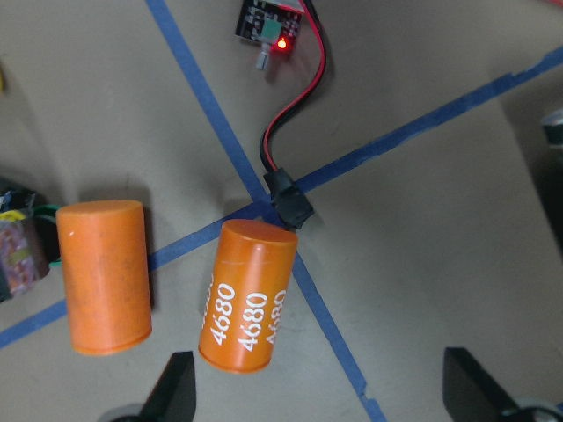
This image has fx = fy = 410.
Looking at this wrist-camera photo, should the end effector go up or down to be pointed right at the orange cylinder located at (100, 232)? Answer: up
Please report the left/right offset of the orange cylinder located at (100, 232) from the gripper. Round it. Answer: left: 11 centimeters
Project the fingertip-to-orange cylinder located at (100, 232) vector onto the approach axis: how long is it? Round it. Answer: 7 centimeters
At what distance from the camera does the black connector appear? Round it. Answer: 25 centimeters
